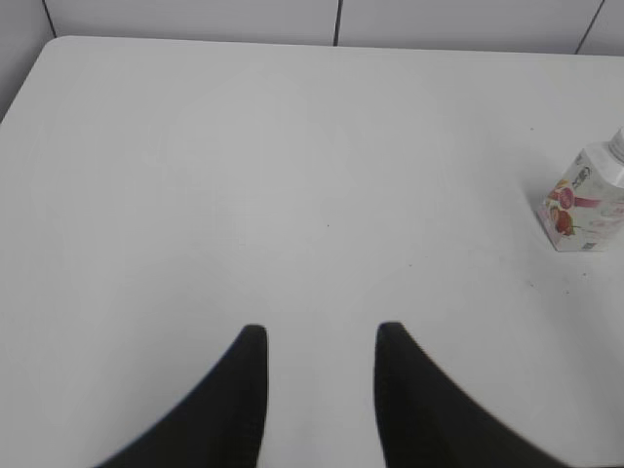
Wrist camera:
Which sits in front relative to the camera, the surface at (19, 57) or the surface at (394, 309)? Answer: surface at (394, 309)
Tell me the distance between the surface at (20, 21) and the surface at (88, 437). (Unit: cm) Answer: 53.0
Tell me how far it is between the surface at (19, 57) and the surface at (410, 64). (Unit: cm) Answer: 50.5
